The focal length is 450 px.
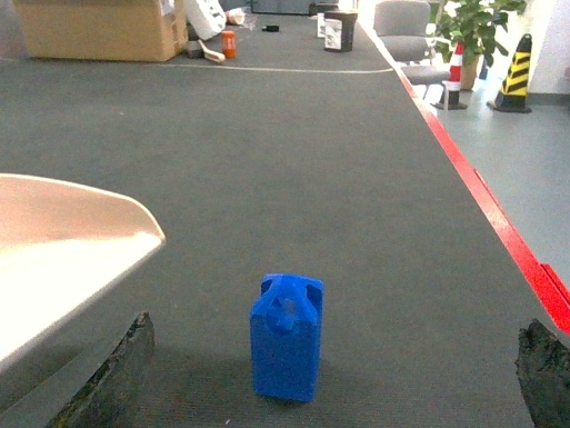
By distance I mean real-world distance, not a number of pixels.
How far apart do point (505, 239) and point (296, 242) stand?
0.851 ft

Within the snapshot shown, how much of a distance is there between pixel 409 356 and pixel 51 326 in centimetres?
27.2

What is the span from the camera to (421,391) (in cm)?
33.8

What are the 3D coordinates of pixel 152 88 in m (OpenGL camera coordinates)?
(-0.342, 0.324, -1.169)

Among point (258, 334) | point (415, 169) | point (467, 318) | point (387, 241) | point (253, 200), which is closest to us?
point (258, 334)

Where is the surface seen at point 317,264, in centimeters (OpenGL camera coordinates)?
(3.5, -5.6, -49.2)

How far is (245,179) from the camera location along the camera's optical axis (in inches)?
27.49

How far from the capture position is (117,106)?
3.356 ft

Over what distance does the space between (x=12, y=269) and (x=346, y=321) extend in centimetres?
27.2

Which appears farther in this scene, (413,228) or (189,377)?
(413,228)

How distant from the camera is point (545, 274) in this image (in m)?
0.47

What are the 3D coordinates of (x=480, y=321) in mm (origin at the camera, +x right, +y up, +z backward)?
(182, -101, -408)

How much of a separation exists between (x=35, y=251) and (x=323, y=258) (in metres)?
0.29

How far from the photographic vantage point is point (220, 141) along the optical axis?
0.84m

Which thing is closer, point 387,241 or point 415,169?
point 387,241

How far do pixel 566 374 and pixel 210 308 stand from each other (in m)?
0.37

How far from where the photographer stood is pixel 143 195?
64.3 cm

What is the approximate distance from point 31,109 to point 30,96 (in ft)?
0.40

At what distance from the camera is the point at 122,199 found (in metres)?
0.33

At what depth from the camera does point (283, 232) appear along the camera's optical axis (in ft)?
1.81

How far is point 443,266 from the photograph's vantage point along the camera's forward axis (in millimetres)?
491

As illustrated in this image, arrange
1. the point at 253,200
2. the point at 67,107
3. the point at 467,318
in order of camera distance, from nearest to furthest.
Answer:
1. the point at 467,318
2. the point at 253,200
3. the point at 67,107

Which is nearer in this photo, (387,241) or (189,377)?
(189,377)
